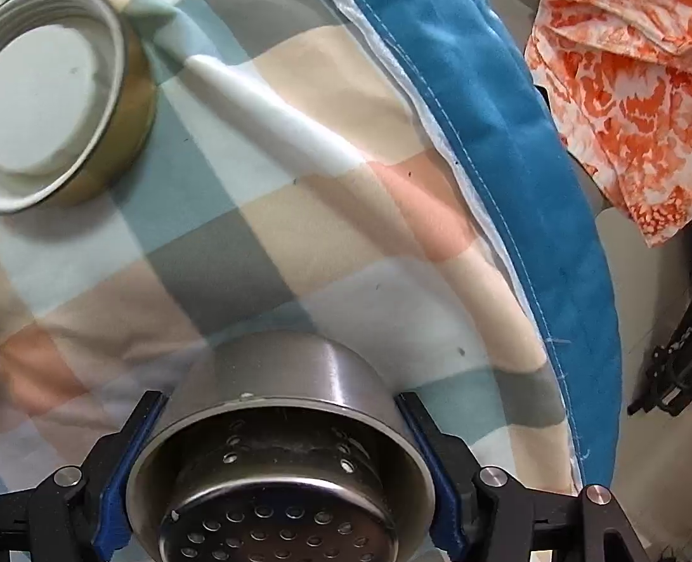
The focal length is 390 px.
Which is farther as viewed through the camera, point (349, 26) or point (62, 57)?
point (349, 26)

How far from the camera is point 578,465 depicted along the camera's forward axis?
0.459 ft

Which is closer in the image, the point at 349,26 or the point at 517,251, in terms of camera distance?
the point at 349,26

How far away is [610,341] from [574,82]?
0.505 m

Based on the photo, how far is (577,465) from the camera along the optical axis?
14.0cm

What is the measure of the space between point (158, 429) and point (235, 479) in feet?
0.075

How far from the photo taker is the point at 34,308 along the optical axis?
92mm

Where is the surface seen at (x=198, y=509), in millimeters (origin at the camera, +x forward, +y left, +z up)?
(60, 26, -43)

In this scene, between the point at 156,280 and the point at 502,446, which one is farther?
the point at 502,446

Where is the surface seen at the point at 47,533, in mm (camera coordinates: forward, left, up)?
(44, 52, -46)

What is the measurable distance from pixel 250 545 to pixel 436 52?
0.132 meters

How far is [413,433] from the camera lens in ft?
0.311

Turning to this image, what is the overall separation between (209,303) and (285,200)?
0.035m

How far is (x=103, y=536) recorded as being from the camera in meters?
0.052

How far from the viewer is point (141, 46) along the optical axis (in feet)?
0.265

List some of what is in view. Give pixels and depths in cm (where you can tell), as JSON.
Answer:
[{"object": "orange patterned cloth", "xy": [663, 81]}, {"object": "perforated steel strainer cup", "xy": [280, 490], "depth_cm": 6.1}]

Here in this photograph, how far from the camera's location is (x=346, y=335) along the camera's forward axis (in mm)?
110

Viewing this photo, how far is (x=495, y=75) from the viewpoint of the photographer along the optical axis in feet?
0.349
